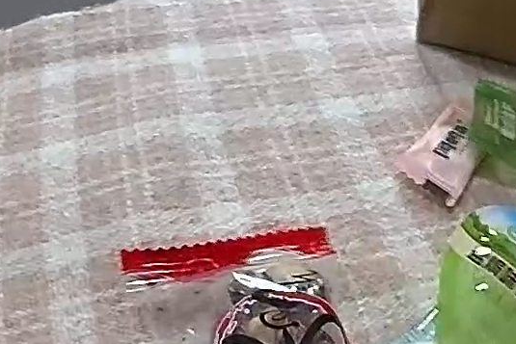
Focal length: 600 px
Is the pink packet at pixel (442, 160) too wide to fit between the fingers when they open to 3.6 cm?
Answer: no
Which horizontal direction should the small green packet at pixel (501, 129) be moved so that it is in the centre of the image, not off to one side?
Answer: left
If we moved the pink packet at pixel (442, 160) instead of the camera, which way sideways would it need to go to be horizontally centred in the photo?
Answer: left
